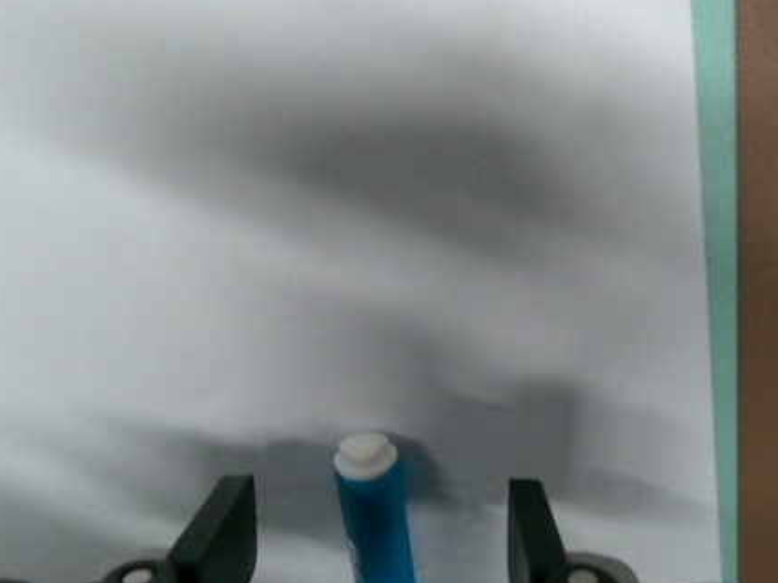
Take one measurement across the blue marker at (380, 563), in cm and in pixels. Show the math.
True size ~ 1.5 cm
Opposite edges: (352, 567), (412, 560)
Apparent size = sqrt((412 - 352)**2 + (567 - 560)**2) = 60 px
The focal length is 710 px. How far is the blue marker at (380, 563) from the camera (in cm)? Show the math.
Depth = focal length * true size / apparent size = 710 * 1.5 / 60 = 17.8 cm
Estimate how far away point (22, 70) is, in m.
0.153
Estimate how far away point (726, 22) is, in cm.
14.8
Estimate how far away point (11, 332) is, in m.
0.170
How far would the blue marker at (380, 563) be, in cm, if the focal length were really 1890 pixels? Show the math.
Depth = focal length * true size / apparent size = 1890 * 1.5 / 60 = 47.2 cm
